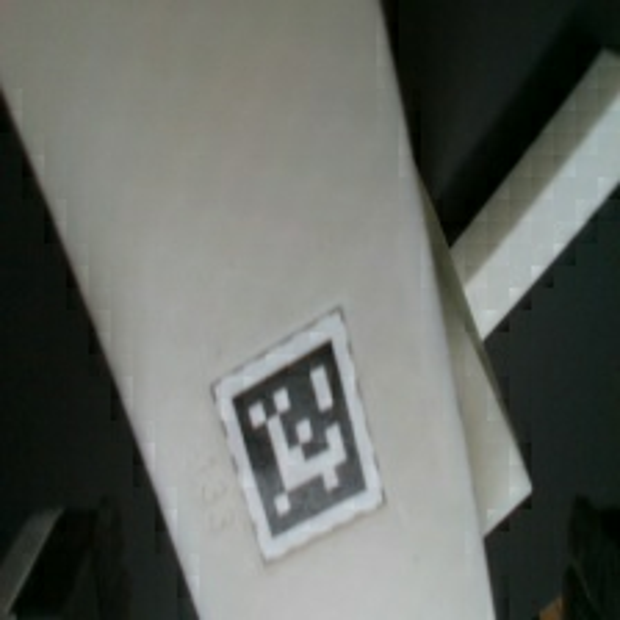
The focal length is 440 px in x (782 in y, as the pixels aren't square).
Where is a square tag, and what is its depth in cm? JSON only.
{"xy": [294, 419], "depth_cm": 8.2}
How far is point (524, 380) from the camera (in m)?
0.264
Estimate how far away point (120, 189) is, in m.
0.073
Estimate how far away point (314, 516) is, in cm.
8.6
